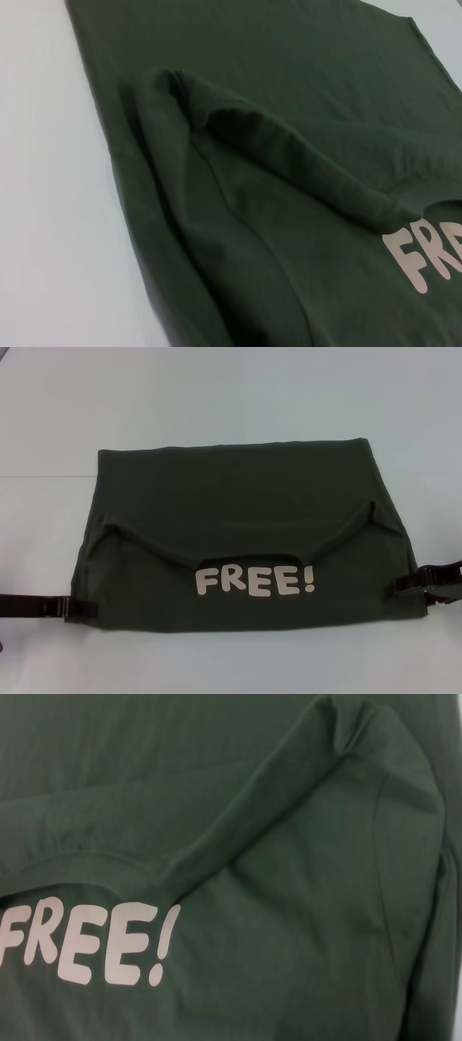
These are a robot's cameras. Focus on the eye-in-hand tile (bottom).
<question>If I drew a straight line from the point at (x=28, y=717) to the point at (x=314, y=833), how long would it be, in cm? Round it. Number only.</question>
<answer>32</answer>
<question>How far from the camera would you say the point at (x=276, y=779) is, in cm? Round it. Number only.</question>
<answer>23</answer>
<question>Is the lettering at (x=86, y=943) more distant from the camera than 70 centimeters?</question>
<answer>Nope.</answer>
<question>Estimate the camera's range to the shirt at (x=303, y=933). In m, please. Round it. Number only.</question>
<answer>0.23</answer>
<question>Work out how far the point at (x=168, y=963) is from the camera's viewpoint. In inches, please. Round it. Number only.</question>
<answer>10</answer>
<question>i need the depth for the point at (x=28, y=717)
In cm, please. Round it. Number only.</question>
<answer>42</answer>
